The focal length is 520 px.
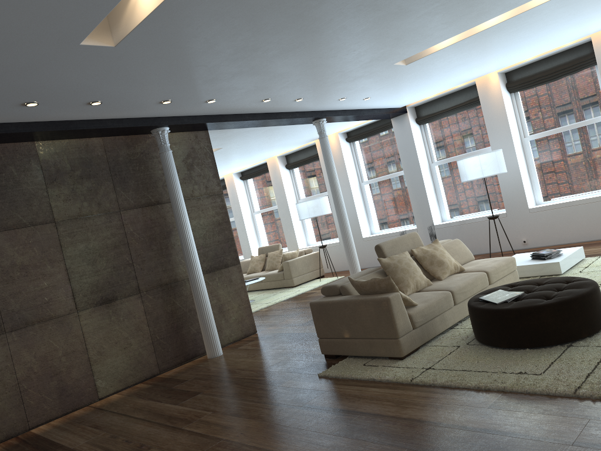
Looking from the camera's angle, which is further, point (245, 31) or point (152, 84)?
point (152, 84)

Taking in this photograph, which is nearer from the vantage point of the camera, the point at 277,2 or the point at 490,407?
the point at 490,407

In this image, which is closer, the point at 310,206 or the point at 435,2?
the point at 435,2

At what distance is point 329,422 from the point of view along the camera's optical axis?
3.62 metres

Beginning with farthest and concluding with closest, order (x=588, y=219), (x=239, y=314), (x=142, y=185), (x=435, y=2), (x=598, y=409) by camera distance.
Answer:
(x=588, y=219) → (x=239, y=314) → (x=142, y=185) → (x=435, y=2) → (x=598, y=409)

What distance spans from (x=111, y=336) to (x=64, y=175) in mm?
1874

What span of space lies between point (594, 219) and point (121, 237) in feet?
22.7

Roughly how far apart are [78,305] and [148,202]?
1488 mm

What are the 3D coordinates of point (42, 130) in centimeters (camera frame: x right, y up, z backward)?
(-262, 96, -529)

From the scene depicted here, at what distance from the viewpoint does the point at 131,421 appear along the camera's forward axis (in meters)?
4.70

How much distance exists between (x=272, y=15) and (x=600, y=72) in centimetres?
589

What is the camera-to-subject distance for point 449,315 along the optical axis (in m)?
5.09

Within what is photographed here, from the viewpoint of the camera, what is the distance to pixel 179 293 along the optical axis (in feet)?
21.5

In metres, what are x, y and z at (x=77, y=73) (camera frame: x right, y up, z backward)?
(-1.81, 1.24, -4.23)

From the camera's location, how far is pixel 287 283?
436 inches

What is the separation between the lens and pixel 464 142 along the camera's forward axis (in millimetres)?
9681

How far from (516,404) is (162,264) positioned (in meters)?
4.48

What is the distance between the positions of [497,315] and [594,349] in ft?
2.30

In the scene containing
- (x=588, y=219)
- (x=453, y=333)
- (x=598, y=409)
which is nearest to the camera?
(x=598, y=409)

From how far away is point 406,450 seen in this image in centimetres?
297

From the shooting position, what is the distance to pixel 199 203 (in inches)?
273

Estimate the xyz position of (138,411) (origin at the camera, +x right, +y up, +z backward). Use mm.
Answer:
(-1533, -1767, -4935)

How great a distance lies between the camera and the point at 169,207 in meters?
6.64
